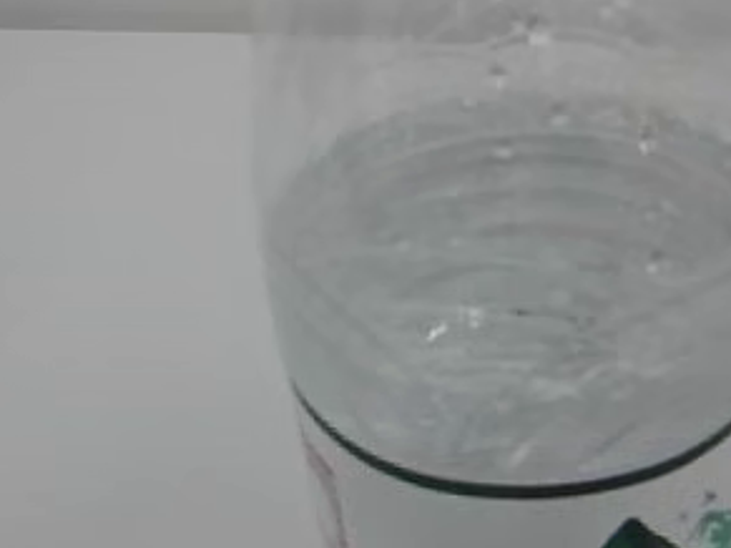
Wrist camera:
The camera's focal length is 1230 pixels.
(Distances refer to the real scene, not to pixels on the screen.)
The vector from the spot at pixel (x=96, y=395) to the spot at pixel (x=430, y=478) has a length of 0.224m.
Along the camera's viewing axis, the spot at pixel (x=96, y=395) is 0.348m out.
The spot at pixel (x=541, y=486) lies at roughly 0.138m from the camera.
When the spot at pixel (x=86, y=96) and the spot at pixel (x=347, y=383) are compared by camera distance, the farther is the spot at pixel (x=86, y=96).
Out of the spot at pixel (x=430, y=478) and the spot at pixel (x=136, y=202), closest to the camera is the spot at pixel (x=430, y=478).
Between the spot at pixel (x=136, y=202) and the spot at pixel (x=719, y=21), the distance is 0.238m.
The distance between the lens and the spot at pixel (x=719, y=21) is 0.489m.
The distance of the spot at pixel (x=347, y=383) from the spot at pixel (x=541, y=486) is about 0.025m.
